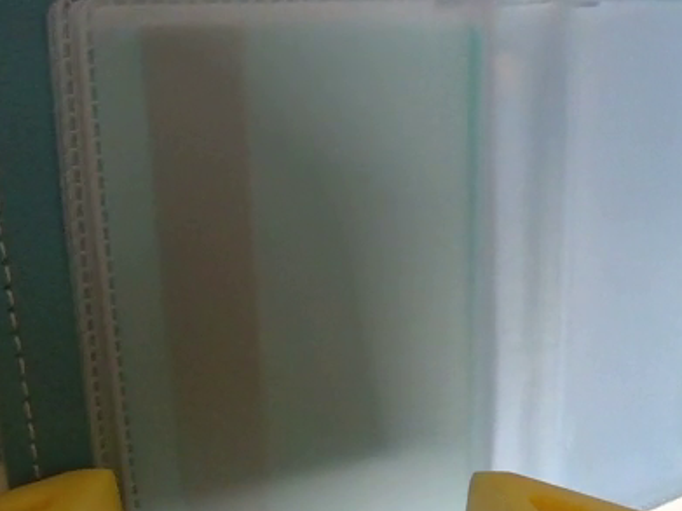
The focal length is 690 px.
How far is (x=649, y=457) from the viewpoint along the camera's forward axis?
0.141m

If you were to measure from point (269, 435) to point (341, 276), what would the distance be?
0.025 meters

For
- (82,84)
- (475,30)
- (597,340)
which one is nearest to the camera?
(82,84)

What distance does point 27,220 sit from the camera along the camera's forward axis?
0.080 meters

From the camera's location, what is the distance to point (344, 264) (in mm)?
96

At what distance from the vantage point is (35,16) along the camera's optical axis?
7.7 cm

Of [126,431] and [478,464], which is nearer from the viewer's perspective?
[126,431]

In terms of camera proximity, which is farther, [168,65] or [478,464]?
[478,464]

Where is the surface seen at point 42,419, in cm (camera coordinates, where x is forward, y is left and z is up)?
(8.5, 3.8, -2.1)

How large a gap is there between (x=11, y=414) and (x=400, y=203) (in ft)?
0.193

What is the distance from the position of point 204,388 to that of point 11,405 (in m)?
0.025

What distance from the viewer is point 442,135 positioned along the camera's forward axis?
0.329 feet

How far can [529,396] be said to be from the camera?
12.1cm

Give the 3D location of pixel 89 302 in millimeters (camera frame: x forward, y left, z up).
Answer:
(84, 32, -6)

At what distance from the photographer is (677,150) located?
12.4 centimetres

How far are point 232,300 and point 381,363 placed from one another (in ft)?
0.083

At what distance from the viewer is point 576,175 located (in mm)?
113
